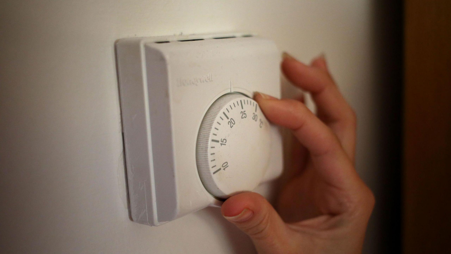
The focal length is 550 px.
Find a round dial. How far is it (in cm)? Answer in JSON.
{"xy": [232, 146], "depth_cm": 27.2}
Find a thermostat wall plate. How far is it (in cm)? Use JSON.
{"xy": [196, 120], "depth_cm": 26.1}
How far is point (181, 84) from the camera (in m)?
0.252
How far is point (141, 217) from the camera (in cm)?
26.5
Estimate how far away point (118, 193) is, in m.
0.264
